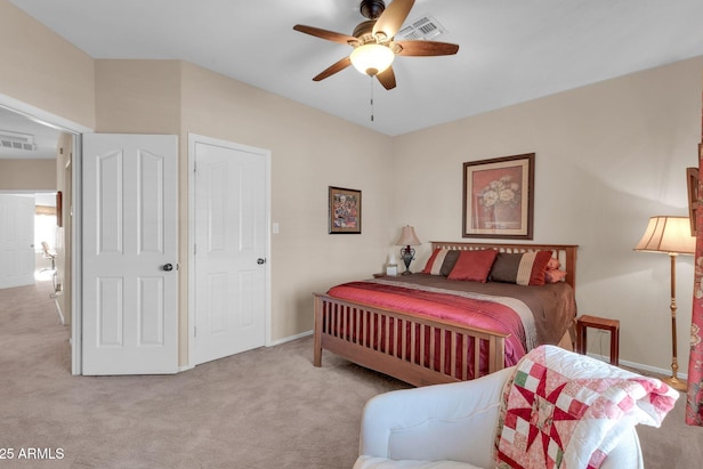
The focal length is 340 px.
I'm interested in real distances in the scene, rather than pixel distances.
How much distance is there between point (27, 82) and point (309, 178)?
2415mm

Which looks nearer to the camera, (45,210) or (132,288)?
(132,288)

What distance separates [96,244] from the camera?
274 centimetres

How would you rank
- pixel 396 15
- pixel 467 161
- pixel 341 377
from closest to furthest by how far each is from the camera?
1. pixel 396 15
2. pixel 341 377
3. pixel 467 161

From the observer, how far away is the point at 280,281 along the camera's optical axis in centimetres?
365

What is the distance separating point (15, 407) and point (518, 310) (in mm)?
3438

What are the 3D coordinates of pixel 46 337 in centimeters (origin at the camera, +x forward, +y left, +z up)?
(370, 335, -113)

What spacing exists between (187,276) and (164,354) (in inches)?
25.7

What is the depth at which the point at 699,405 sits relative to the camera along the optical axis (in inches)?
46.6

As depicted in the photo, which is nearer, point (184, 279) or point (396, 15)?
point (396, 15)

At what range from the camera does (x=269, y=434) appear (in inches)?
79.6

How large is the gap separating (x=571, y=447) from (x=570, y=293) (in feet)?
9.06

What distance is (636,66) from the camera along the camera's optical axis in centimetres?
291

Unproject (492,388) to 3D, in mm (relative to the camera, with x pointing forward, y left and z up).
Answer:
(1260, -518, -566)

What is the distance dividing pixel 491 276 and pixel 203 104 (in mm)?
3168

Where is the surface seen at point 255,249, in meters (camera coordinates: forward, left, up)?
(3.42, 0.97, -0.15)

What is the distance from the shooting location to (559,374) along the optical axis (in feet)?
3.54

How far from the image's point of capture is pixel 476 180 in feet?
13.4

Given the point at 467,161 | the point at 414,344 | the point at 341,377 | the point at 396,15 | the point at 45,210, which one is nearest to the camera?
the point at 396,15

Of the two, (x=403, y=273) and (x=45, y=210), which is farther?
(x=45, y=210)

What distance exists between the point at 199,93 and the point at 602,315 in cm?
423

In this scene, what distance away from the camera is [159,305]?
2.82 metres

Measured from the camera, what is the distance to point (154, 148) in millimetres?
2800
